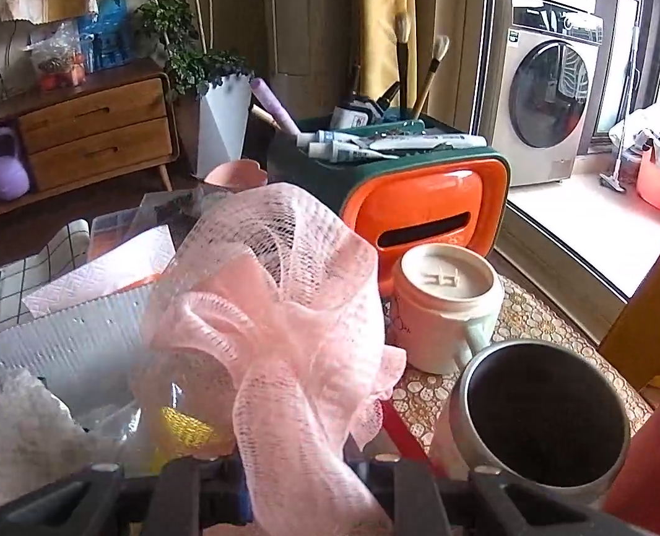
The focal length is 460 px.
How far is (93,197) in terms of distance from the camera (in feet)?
5.034

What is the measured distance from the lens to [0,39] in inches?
47.87

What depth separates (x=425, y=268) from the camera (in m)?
0.322

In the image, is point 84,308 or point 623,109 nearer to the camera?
point 84,308

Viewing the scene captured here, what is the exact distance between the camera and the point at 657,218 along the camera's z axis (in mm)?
1764

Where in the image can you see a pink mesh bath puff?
(278, 329)

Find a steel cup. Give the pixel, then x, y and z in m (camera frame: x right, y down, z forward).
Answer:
(544,416), at (0.106, 0.069, 0.200)

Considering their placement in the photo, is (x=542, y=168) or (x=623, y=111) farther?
(x=623, y=111)

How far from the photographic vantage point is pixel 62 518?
0.222ft

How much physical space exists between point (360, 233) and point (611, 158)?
225.0cm

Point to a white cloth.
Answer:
(12, 434)

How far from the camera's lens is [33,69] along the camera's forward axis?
1.227 meters

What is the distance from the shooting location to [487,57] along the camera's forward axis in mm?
1339

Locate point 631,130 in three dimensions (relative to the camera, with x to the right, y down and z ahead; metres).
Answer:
(1.542, -0.755, 1.923)

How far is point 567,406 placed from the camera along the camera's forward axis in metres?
0.191

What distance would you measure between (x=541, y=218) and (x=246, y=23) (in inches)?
50.22

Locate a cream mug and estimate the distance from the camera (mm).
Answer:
[445,304], 293 mm

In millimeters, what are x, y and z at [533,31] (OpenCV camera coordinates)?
(727, -862, 1379)

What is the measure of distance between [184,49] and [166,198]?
119.9 cm

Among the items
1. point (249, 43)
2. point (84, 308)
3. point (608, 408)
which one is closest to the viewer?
point (608, 408)

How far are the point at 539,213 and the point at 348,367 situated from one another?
1.722 m

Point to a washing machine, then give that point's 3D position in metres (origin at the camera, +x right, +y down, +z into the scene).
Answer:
(550, 94), at (0.862, -0.701, 1.572)
